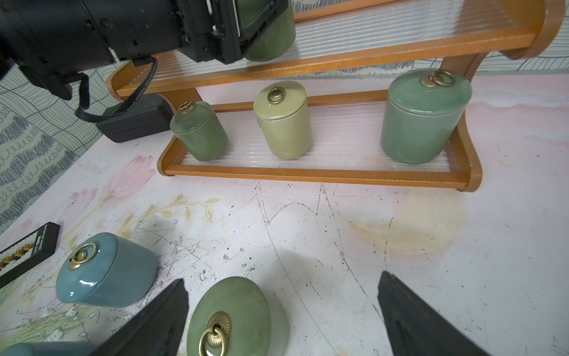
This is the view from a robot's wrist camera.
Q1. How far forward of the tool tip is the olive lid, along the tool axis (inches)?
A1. 1.3 in

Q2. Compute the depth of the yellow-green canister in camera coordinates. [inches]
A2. 10.7 in

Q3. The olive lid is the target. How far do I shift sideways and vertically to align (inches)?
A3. 1.7 in to the left, 3.2 in down

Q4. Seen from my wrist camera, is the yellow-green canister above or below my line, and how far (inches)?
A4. 0.9 in up

